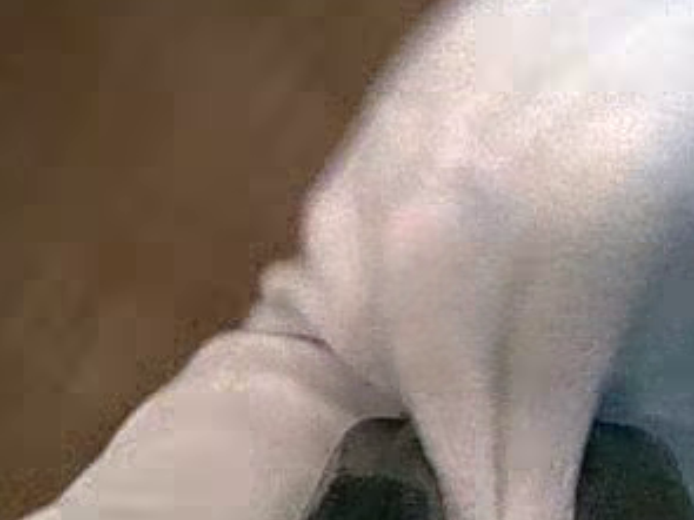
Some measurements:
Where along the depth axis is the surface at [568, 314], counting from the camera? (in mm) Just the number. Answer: 75
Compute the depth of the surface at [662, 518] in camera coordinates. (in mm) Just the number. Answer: 70
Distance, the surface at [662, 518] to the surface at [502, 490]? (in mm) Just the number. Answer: 12
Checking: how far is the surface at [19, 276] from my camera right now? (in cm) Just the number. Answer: 34.2
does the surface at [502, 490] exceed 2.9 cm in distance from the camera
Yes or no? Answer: Yes
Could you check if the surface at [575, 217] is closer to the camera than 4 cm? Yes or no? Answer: No
